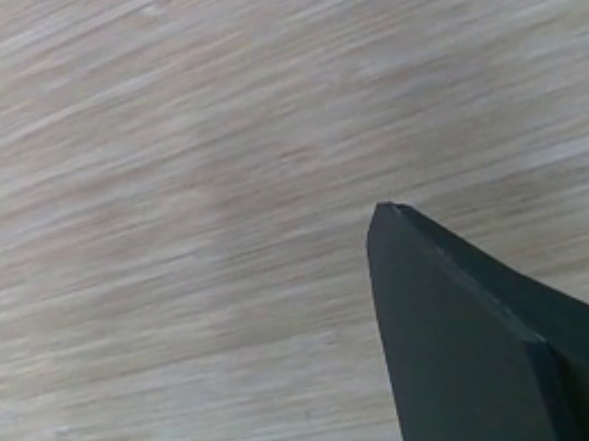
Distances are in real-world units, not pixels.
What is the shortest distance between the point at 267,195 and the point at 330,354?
0.141 feet

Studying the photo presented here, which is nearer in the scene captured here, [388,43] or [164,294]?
[388,43]

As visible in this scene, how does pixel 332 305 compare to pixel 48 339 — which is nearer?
pixel 332 305

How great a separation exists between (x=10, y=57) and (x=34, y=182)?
0.042 metres

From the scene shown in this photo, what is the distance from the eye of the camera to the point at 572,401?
8.5cm

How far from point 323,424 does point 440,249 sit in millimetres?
112

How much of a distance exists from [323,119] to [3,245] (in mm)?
110

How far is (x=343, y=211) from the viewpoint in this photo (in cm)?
22.5

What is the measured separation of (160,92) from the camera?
0.806 feet

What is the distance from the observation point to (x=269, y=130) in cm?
23.2

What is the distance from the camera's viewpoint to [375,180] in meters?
0.221

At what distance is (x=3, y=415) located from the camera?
263 millimetres

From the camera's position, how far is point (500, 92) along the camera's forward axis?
0.211 m

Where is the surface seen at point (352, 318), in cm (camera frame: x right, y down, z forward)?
(1.4, 2.4, 22.3)

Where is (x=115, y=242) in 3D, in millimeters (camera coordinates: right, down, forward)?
(-51, 6, 250)

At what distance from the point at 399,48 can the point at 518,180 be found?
0.043m

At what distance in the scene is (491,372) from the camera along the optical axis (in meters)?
0.103

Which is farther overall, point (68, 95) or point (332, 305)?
point (68, 95)

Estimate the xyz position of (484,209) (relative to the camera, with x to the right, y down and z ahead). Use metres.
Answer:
(0.043, -0.003, 0.212)

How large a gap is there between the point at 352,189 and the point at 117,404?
0.297ft

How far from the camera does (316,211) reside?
227 millimetres
